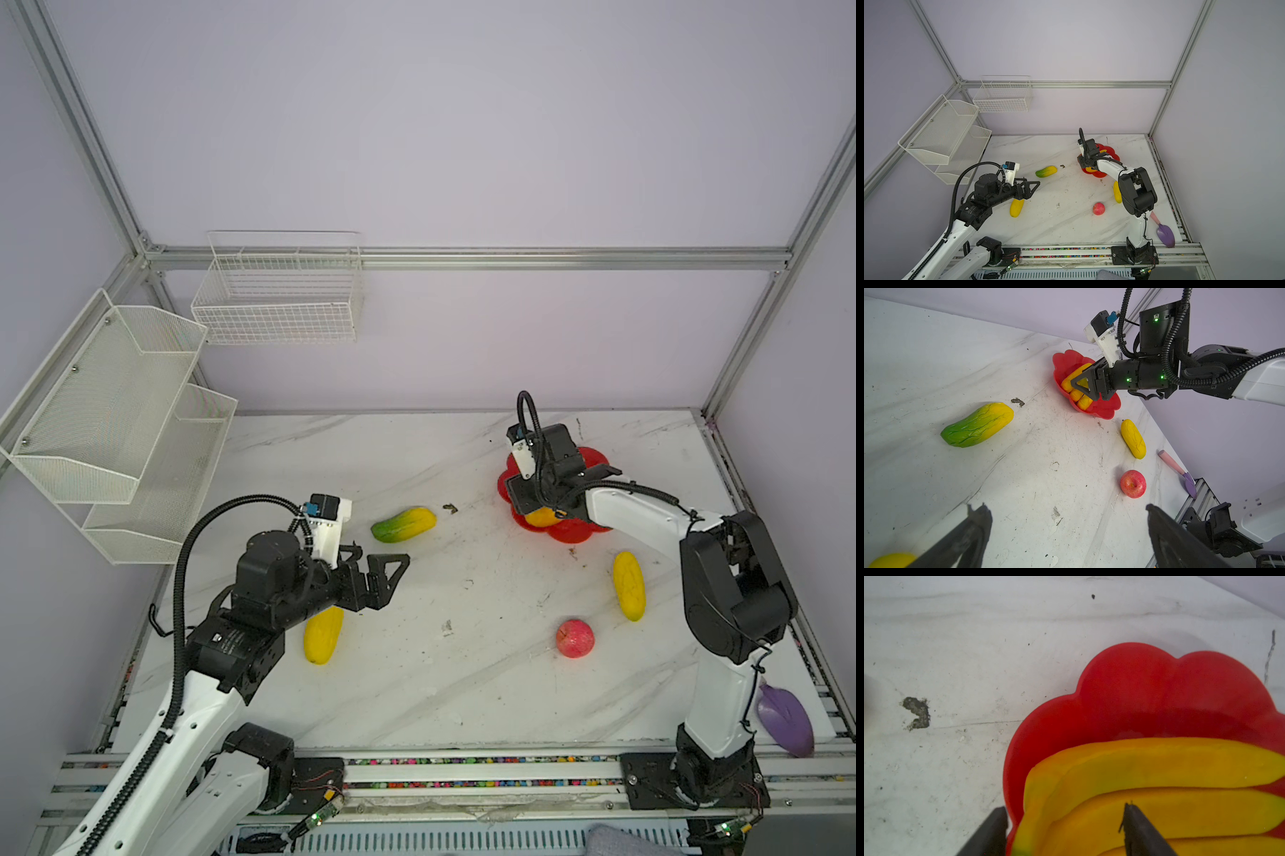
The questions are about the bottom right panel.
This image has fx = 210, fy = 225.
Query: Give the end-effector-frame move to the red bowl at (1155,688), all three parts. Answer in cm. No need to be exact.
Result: Right by 8 cm, up by 2 cm and forward by 9 cm.
